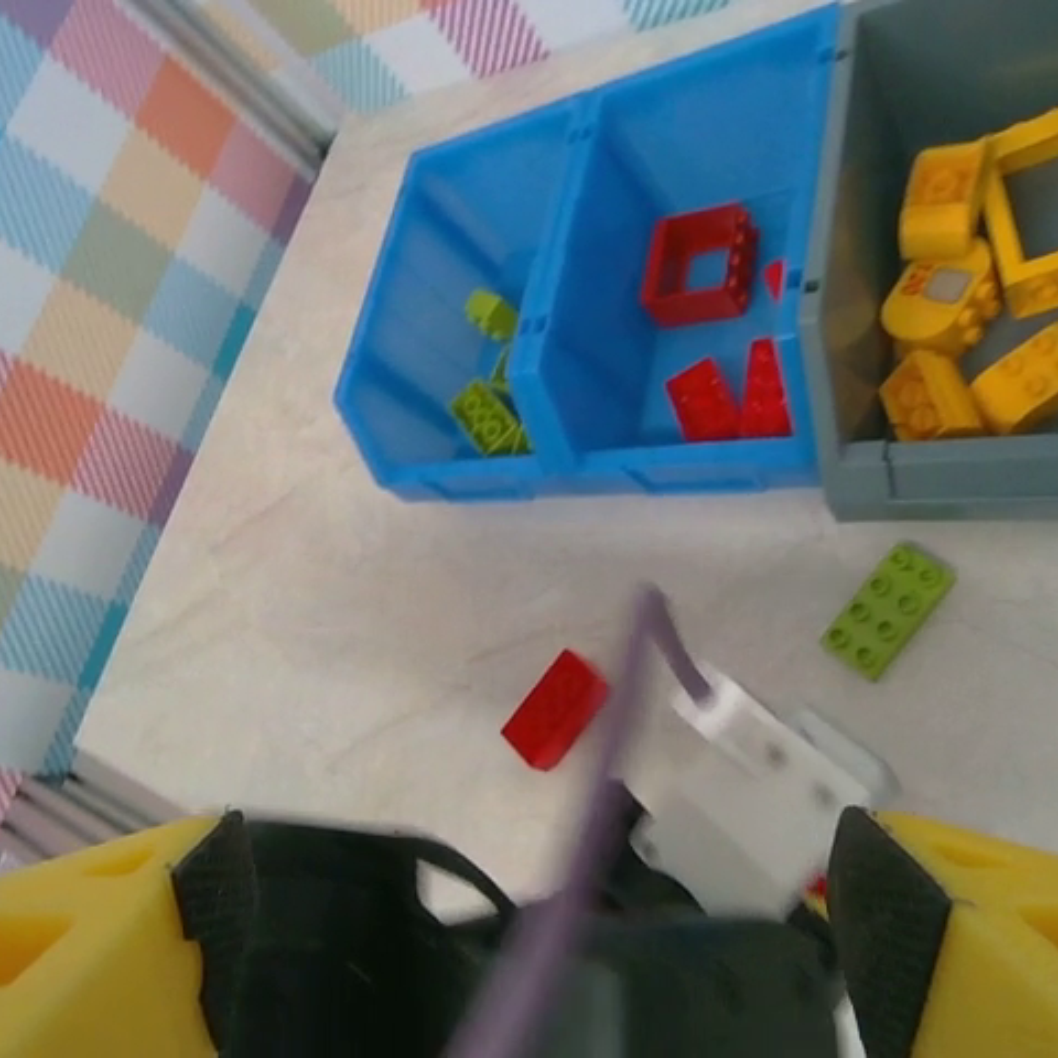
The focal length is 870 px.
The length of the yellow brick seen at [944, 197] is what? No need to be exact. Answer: 58 millimeters
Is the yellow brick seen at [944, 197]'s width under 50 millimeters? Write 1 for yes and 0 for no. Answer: 1
